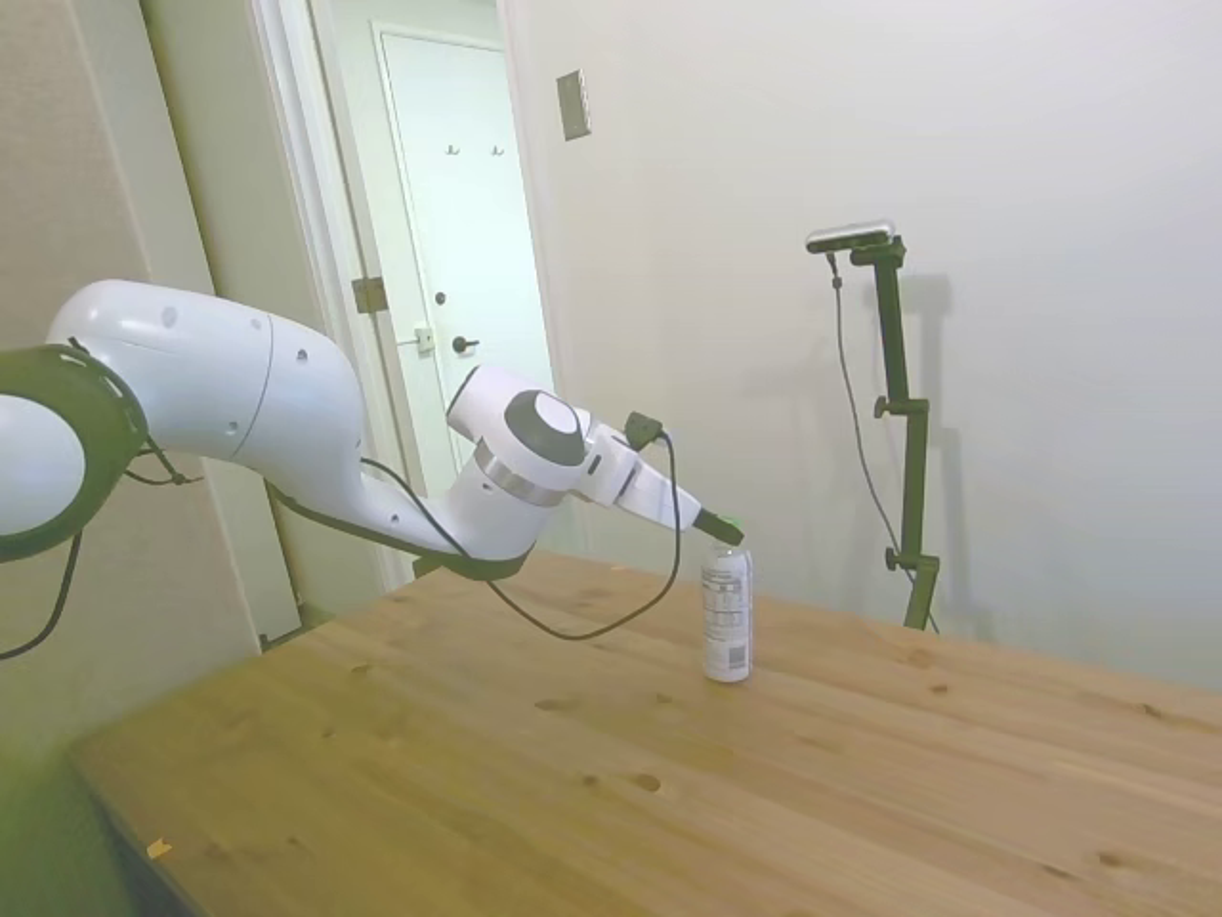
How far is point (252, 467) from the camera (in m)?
0.53
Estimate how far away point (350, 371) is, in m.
0.55
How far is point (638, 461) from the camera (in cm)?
74.3
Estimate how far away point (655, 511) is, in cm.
73.6
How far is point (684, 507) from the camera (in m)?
0.74
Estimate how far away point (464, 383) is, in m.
0.73
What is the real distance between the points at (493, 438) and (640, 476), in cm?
15.2
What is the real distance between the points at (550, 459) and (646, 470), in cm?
11.5
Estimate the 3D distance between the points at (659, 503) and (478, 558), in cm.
18.2
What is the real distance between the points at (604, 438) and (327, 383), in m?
0.31
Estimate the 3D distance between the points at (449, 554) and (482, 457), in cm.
9.4
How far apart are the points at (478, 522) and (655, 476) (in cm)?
17.7
